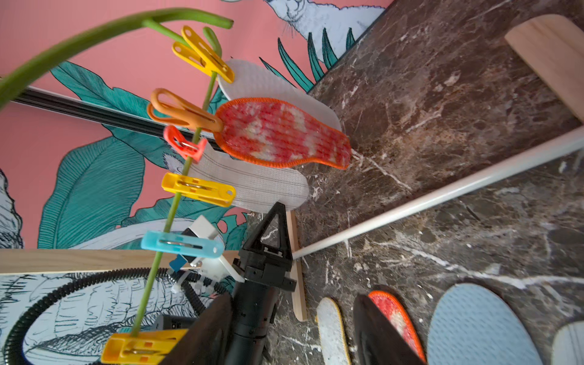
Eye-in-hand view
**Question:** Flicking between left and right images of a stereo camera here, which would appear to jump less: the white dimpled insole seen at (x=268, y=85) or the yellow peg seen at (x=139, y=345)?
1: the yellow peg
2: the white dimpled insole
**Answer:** 2

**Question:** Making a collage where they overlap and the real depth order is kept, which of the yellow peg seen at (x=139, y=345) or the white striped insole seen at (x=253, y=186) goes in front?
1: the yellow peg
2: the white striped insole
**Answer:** 1

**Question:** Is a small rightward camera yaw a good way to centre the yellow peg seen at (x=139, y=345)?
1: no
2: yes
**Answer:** 1

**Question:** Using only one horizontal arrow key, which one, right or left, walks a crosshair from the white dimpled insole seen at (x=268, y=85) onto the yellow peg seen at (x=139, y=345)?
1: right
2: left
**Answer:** 2

